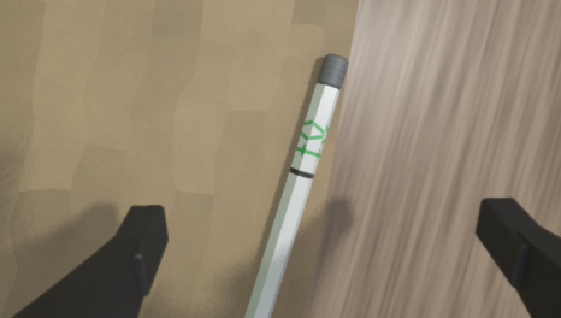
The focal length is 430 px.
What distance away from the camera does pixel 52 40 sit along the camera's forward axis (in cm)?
13.1

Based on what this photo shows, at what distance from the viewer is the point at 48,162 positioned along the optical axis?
0.135 metres

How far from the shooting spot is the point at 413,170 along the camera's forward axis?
0.158 m

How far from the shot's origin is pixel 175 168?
5.61 inches

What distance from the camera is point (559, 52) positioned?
0.164m

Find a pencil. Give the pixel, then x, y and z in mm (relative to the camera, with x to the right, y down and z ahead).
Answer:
(293, 202), at (4, 14, 143)

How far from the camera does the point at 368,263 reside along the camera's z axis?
16.0cm

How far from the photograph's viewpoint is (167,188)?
0.143 m
